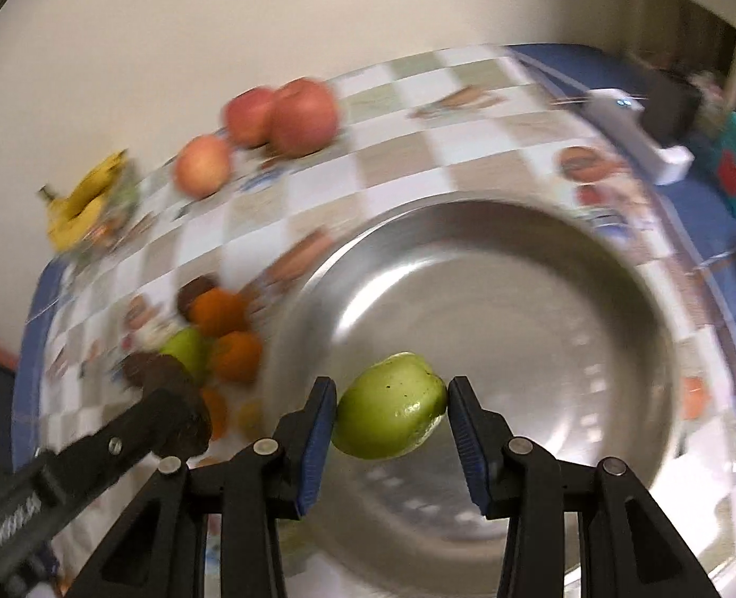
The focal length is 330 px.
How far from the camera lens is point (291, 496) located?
6.7cm

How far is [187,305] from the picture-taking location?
0.231 metres

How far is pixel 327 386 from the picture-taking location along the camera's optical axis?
11.4 centimetres

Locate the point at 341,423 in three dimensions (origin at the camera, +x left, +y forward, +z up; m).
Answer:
(0.010, 0.117, -0.047)

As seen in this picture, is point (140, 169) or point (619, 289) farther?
point (140, 169)

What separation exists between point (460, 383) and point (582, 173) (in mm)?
209

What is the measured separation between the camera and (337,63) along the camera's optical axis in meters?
0.359

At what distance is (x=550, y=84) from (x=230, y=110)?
371mm

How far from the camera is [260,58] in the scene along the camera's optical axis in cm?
33.0

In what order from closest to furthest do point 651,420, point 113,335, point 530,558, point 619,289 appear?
point 530,558 → point 651,420 → point 619,289 → point 113,335

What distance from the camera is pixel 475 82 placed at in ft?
0.978

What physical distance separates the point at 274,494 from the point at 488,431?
60 millimetres

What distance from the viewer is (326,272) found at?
0.201 m

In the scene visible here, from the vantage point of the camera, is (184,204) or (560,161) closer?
(560,161)

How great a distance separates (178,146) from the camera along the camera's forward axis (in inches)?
16.20

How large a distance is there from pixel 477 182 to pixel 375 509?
23.2 cm

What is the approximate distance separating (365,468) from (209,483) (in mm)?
123

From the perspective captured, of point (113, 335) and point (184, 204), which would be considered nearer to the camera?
point (113, 335)

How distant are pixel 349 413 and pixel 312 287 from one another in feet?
0.329

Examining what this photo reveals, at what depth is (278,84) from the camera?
0.371 meters

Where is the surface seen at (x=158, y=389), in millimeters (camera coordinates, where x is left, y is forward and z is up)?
(85, 108, -36)

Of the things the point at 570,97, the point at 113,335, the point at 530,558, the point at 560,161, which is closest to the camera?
the point at 530,558

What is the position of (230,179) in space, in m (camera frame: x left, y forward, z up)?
(0.159, 0.334, 0.136)
